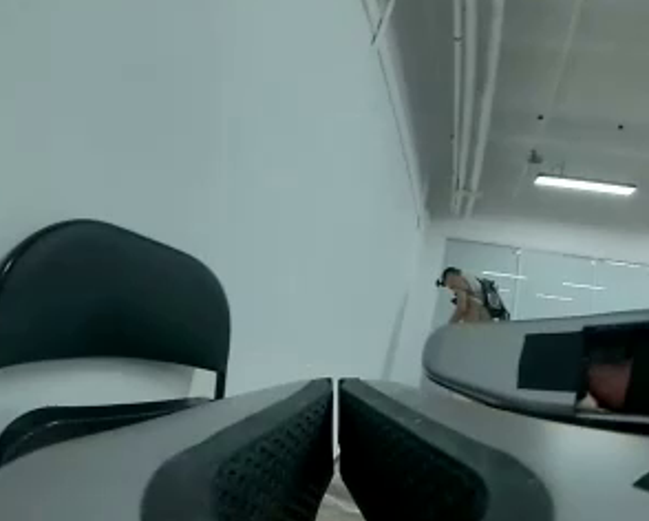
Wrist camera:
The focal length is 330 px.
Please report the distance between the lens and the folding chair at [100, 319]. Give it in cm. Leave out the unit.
42.0

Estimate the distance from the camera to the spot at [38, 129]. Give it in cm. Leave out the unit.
31.3

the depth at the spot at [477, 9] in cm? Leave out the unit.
141.3

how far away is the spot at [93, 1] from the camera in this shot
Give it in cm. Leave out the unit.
31.0

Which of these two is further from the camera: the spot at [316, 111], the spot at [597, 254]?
spot at [597, 254]

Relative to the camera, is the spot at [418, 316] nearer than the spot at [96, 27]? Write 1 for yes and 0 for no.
0

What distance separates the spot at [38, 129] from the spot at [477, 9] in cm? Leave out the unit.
200.6

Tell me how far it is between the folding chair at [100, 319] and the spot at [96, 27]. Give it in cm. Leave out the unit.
39.9

